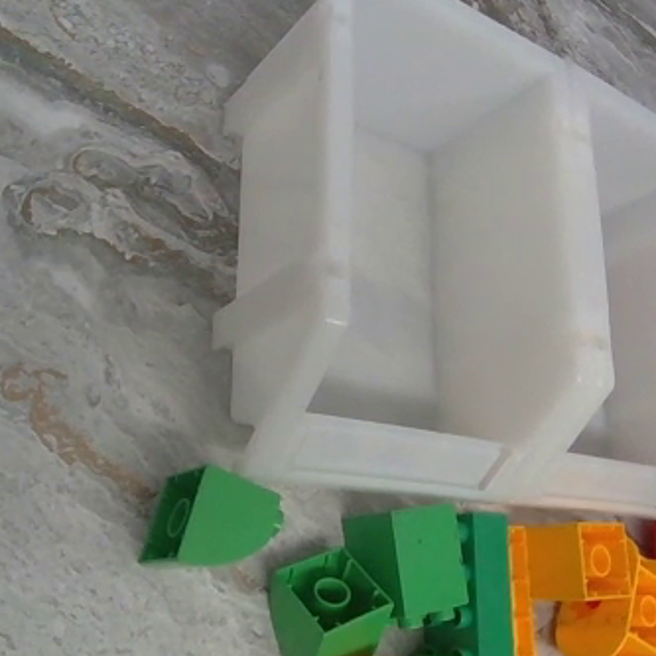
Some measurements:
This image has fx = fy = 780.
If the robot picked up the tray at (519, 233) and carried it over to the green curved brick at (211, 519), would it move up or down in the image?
Down
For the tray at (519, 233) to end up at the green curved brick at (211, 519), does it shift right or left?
Left
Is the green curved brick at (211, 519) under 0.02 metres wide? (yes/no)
No
